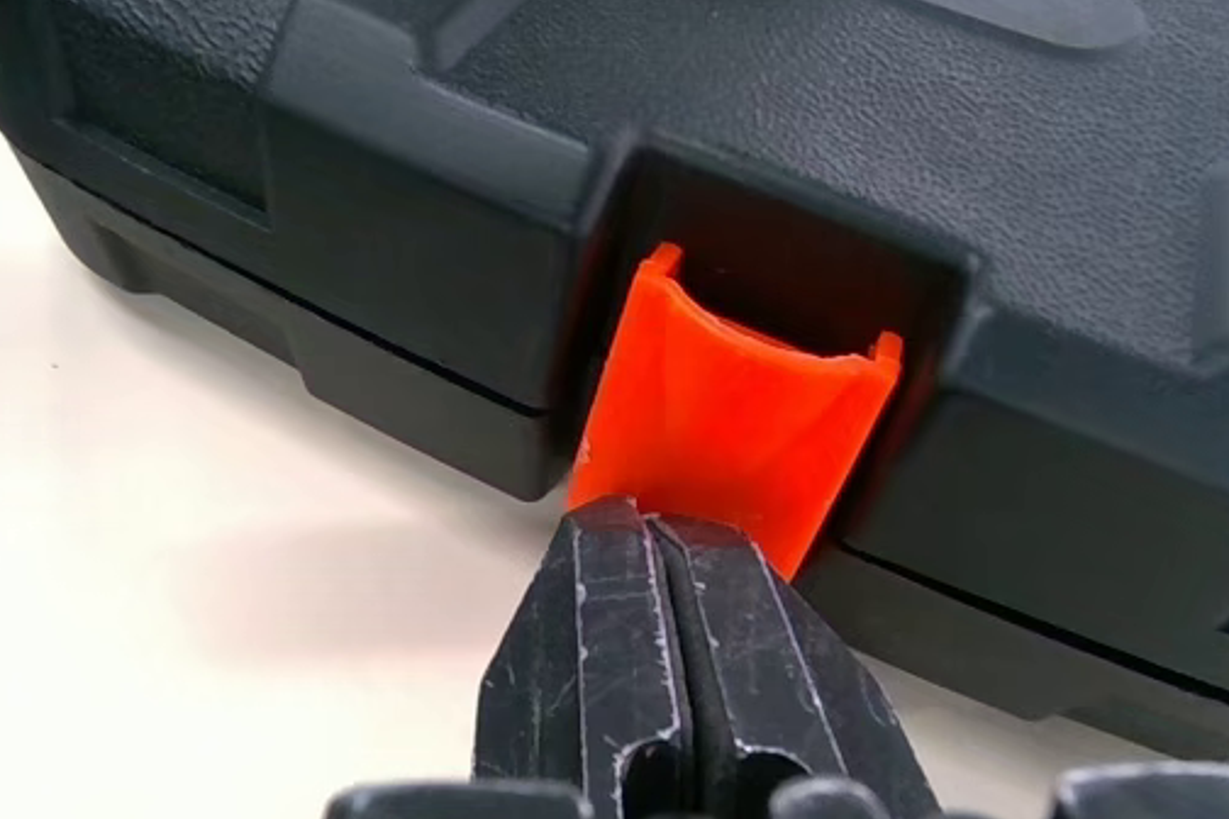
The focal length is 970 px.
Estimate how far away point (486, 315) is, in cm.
10.8
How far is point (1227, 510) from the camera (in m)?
0.09
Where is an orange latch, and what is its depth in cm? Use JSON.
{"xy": [725, 425], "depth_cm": 9.7}
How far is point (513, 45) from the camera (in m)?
0.10
